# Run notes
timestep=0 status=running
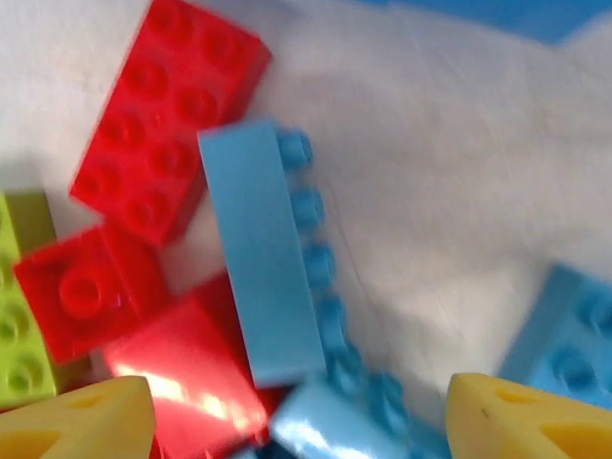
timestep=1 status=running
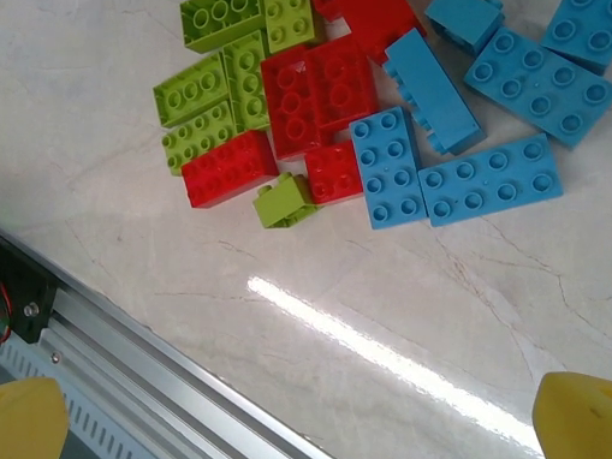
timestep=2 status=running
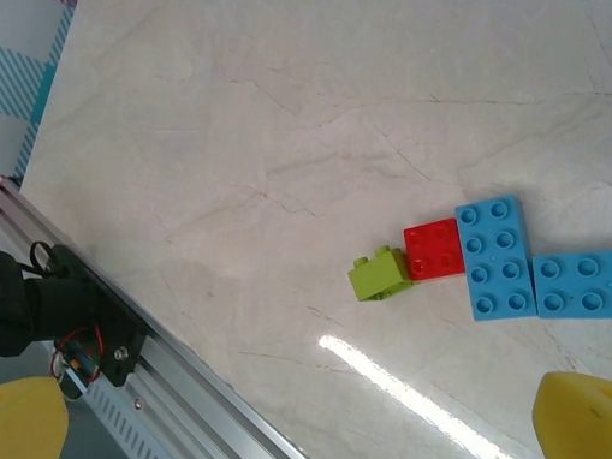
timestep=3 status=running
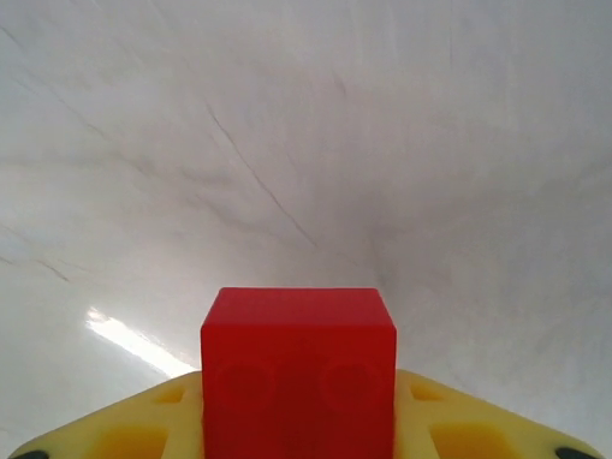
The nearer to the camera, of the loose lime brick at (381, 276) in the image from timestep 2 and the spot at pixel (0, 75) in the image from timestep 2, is the loose lime brick at (381, 276) in the image from timestep 2.
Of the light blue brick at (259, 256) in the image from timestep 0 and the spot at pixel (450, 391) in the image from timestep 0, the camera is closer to the spot at pixel (450, 391) in the image from timestep 0.
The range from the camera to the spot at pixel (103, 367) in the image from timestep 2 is 17.9 inches.
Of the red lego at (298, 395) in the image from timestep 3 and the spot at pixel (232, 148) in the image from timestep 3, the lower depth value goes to the red lego at (298, 395) in the image from timestep 3.
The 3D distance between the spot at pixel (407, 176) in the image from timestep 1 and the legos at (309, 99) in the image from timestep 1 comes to 3.1 inches.
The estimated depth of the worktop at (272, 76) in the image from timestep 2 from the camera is 15.2 inches.
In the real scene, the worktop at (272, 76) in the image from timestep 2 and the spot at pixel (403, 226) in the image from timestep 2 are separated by 6.8 inches, point to point.
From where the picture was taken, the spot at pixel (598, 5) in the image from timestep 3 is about 5.8 inches away.
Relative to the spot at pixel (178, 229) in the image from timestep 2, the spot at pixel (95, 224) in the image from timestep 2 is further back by 3.2 inches.
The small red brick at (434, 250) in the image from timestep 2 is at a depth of 10.7 inches.
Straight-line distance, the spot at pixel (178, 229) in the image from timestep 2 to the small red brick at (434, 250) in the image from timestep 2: 9.8 inches.
